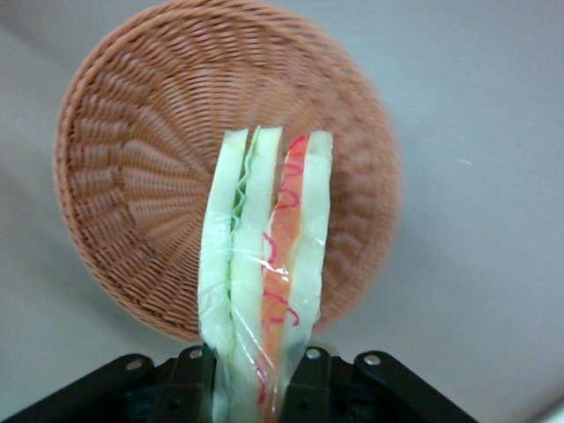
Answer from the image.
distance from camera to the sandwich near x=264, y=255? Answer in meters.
0.126 m
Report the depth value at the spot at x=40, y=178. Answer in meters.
0.359 m
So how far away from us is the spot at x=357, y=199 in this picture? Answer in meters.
0.295 m
